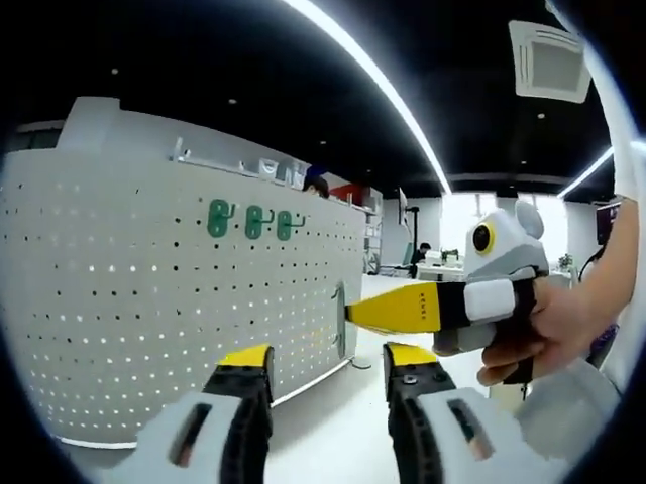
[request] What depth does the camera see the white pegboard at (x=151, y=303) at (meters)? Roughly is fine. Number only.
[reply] 0.16
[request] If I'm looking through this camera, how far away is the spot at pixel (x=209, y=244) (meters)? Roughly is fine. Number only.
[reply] 0.22
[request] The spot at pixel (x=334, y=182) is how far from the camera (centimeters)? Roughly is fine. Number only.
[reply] 451
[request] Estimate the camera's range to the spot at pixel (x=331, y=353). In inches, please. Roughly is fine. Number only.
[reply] 17
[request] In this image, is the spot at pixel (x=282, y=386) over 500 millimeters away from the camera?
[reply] Nope
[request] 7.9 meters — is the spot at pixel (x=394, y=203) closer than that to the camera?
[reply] Yep
